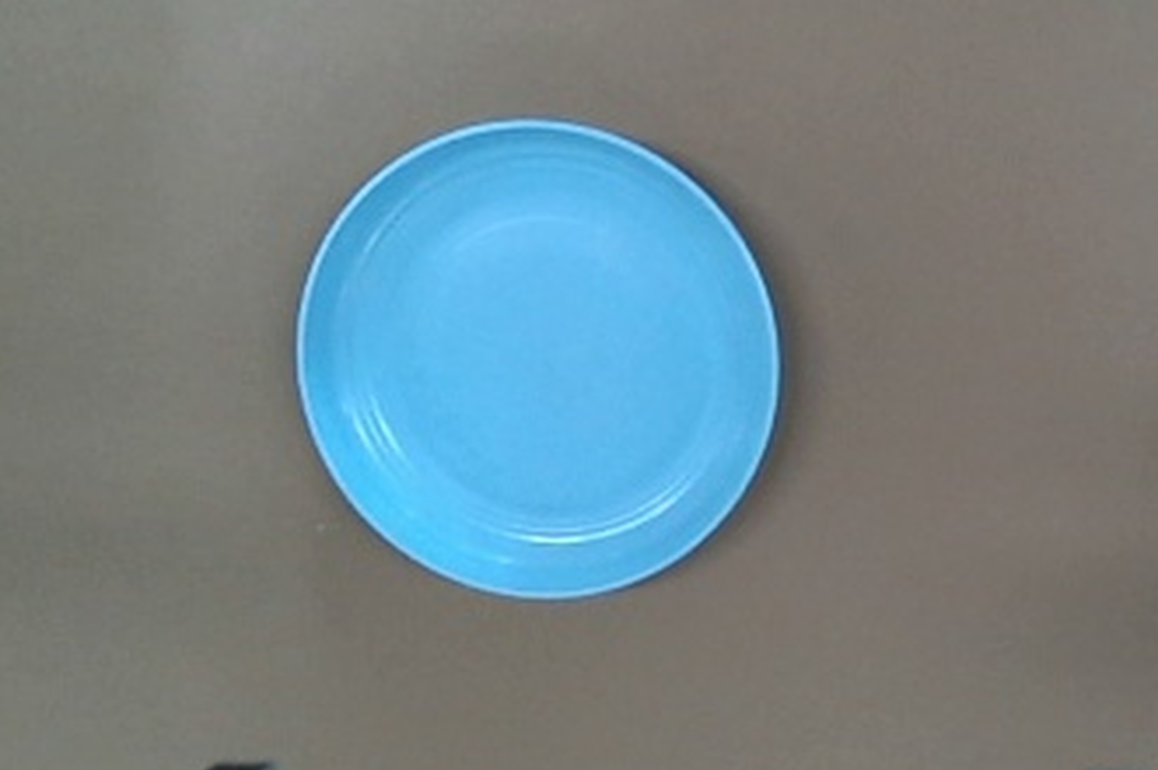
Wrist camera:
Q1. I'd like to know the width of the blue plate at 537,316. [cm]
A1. Maybe 19.9 centimetres.

